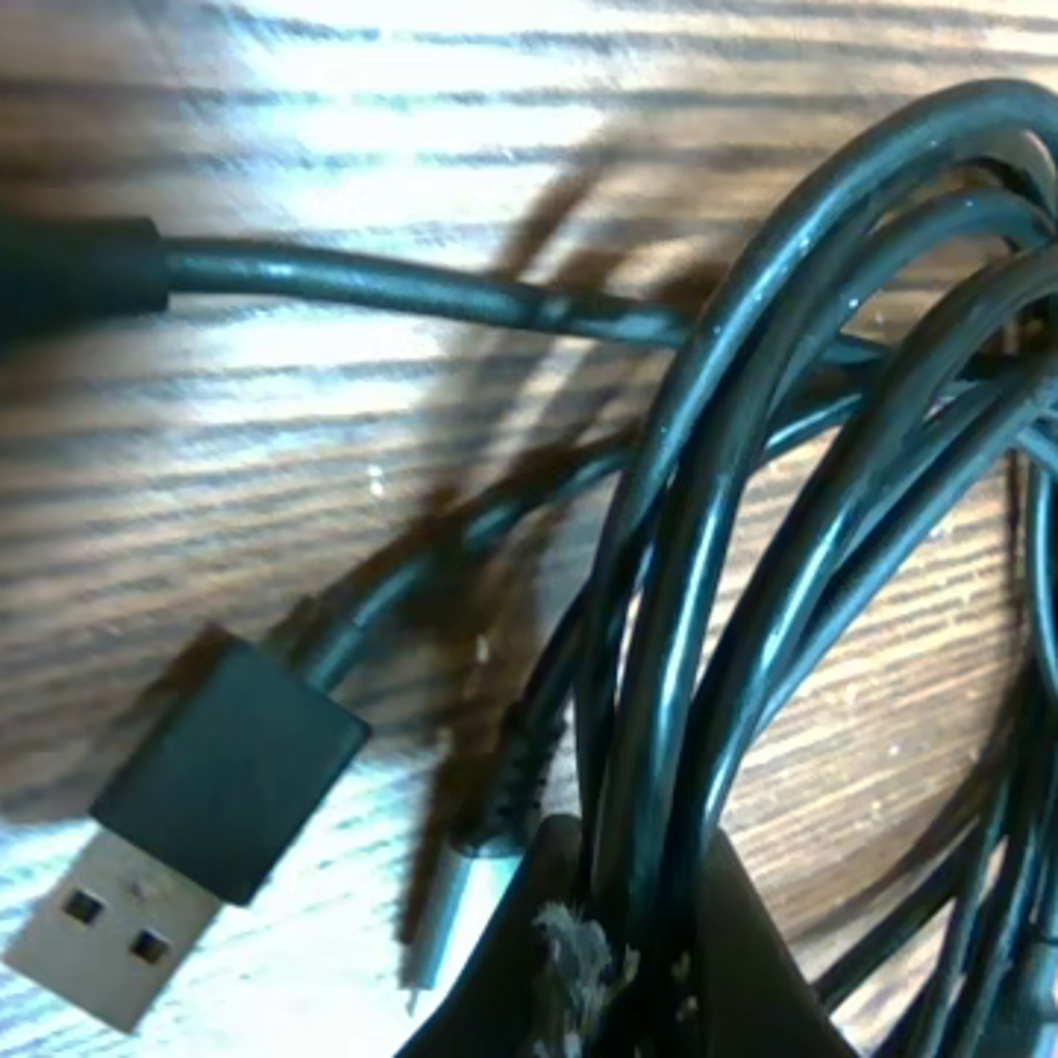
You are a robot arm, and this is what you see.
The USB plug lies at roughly 8 centimeters from the camera.
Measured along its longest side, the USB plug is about 3 centimeters.
